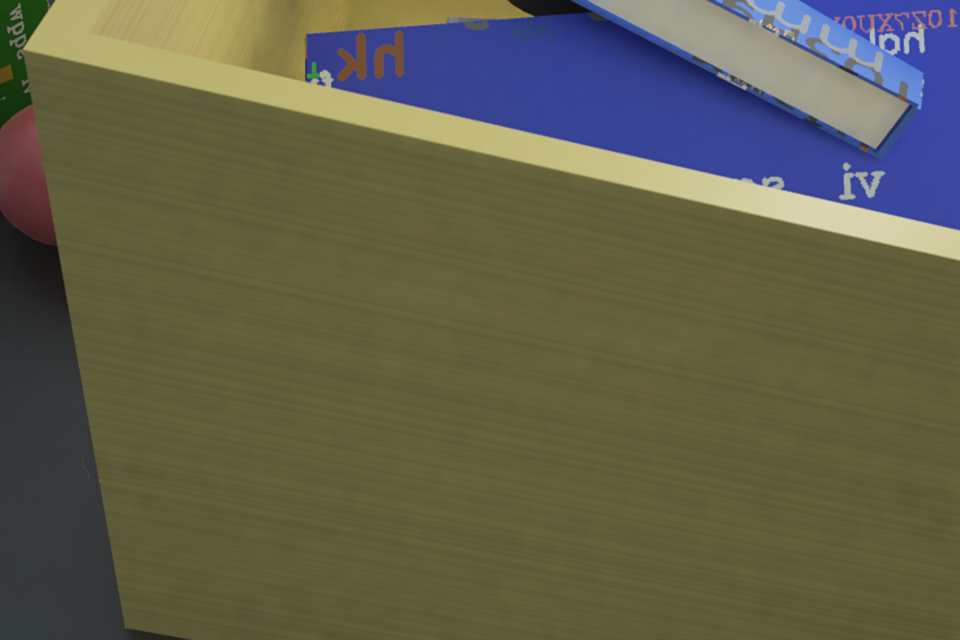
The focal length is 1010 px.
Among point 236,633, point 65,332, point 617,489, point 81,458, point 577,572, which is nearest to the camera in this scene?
point 617,489

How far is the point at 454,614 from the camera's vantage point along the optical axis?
0.284m

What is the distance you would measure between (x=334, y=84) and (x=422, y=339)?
0.116 meters

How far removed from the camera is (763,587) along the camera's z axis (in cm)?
25.3

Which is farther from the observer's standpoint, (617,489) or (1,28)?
(1,28)

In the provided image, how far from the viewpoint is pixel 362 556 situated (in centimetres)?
26.3

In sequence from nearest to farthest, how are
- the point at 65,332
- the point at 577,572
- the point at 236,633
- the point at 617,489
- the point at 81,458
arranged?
the point at 617,489 → the point at 577,572 → the point at 236,633 → the point at 81,458 → the point at 65,332

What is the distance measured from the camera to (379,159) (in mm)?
159

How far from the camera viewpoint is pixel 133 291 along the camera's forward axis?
0.623 feet

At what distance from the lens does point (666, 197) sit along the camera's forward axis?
0.159 meters

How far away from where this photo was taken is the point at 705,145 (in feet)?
0.872

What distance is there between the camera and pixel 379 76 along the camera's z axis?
27.9 centimetres

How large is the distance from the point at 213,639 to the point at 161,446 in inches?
4.38

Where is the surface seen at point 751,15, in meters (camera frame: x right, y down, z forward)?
(0.067, -0.075, 0.250)

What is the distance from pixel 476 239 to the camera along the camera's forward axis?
0.170 meters

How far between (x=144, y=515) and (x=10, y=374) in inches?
5.44

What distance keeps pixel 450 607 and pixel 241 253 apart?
5.56 inches

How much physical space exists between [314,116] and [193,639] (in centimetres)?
22.0

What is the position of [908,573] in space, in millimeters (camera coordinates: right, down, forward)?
(102, 60, 241)

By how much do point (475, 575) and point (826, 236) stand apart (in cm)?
14.2

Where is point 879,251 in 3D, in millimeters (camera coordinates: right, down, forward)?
(64, -11, 163)

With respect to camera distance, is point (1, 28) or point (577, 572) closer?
point (577, 572)

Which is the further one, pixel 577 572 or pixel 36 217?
pixel 36 217
